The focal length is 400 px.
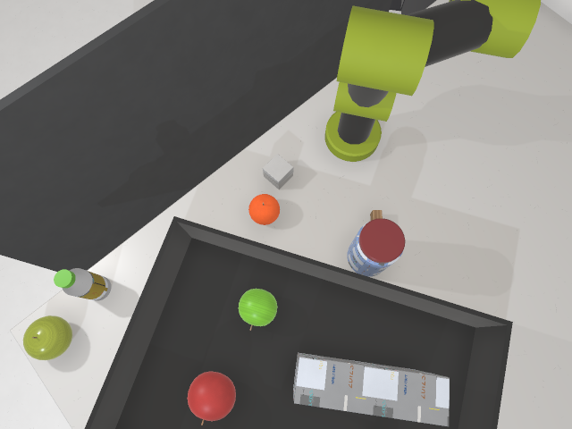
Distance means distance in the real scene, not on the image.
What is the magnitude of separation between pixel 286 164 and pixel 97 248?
80.1 cm

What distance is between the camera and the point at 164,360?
0.757 meters

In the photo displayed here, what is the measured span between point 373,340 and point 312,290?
0.480ft

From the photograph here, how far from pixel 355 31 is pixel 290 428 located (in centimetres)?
65.1

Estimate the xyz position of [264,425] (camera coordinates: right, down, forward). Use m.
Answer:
(-0.039, 0.379, 0.722)

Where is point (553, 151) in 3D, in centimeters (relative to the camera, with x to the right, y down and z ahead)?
(58.6, -13.8, 88.1)

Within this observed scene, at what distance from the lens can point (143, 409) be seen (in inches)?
28.82

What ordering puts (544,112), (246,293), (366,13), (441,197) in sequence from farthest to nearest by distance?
(544,112) → (441,197) → (246,293) → (366,13)

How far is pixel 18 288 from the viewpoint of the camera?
173.4 cm

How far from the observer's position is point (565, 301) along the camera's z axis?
0.785 metres

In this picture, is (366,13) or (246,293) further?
(246,293)

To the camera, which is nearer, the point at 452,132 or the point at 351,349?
the point at 351,349

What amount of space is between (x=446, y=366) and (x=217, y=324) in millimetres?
437

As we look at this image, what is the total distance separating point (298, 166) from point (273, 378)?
1.415 feet

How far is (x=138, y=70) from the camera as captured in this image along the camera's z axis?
0.857m

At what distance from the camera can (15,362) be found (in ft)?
5.391

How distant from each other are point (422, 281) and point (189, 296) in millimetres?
460

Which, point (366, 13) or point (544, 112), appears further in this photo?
point (544, 112)

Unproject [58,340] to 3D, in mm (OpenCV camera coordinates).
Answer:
(-405, 225, 716)

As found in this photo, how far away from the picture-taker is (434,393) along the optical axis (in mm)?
574

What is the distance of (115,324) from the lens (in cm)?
78.0

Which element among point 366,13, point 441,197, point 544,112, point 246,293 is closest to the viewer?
point 366,13

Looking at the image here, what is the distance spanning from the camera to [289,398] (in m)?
0.735
